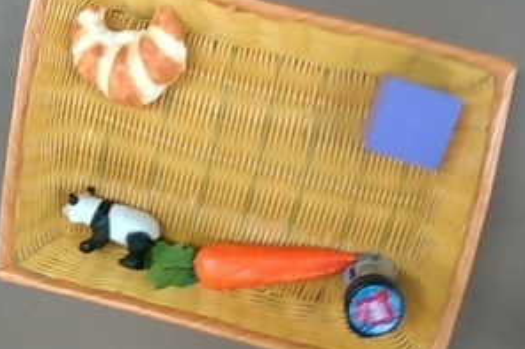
I need the length of the tray at [250, 153]. Tell me briefly.
Probably 0.398 metres.

Estimate the tray at [250, 153]'s real width, not how big it looks in the image. Answer in a sentence.
It measures about 0.276 metres.

Range to the tray at [250, 153]? Tell me briefly.
0.623 metres from the camera.

